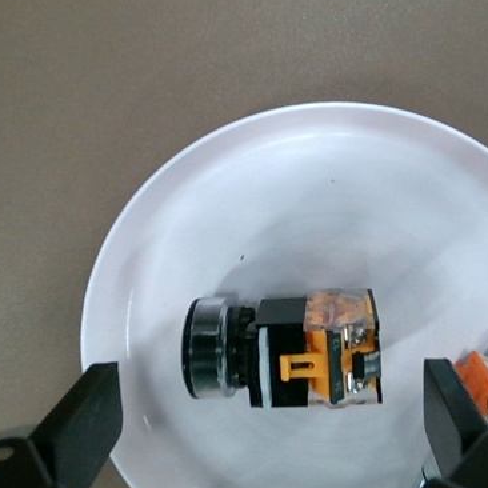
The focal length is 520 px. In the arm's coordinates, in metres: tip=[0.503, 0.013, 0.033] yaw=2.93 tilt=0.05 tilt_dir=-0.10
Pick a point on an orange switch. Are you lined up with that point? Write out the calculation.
Orange switch: at (288, 347)
Going straight down, the gripper lands at: (272, 366)
Gap right in the image ~ 0.006 m
Gap up in the image ~ 0.005 m
Image right, in the arm's axes = (cos(yaw), sin(yaw)) = (cos(2.93), sin(2.93)) = (-0.978, 0.210)
Image up, in the arm's axes = (-sin(yaw), cos(yaw)) = (-0.210, -0.978)
Move = gap right * image right + gap up * image up = 0.006 * (-0.978, 0.210) + 0.005 * (-0.210, -0.978) = (-0.007, -0.004) m
Target = tip + move = (0.503, 0.013) + (-0.007, -0.004) = (0.496, 0.009) m
Length of the move = sqrt((-0.007)**2 + (-0.004)**2) = 0.008 m
Lined up (within 0.02 m)? 0.008 < 0.02, so yes
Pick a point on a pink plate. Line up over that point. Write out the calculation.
Pink plate: at (343, 182)
Going straight down, the gripper lands at: (272, 366)
Gap right in the image ~ 0.024 m
Gap up in the image ~ 0.056 m
Image right, in the arm's axes = (cos(yaw), sin(yaw)) = (cos(2.93), sin(2.93)) = (-0.978, 0.210)
Image up, in the arm's axes = (-sin(yaw), cos(yaw)) = (-0.210, -0.978)
Move = gap right * image right + gap up * image up = 0.024 * (-0.978, 0.210) + 0.056 * (-0.210, -0.978) = (-0.035, -0.050) m
Target = tip + move = (0.503, 0.013) + (-0.035, -0.050) = (0.468, -0.037) m
Length of the move = sqrt((-0.035)**2 + (-0.050)**2) = 0.061 m
Lined up before moving (within 0.02 m)? 0.061 >= 0.02, so no
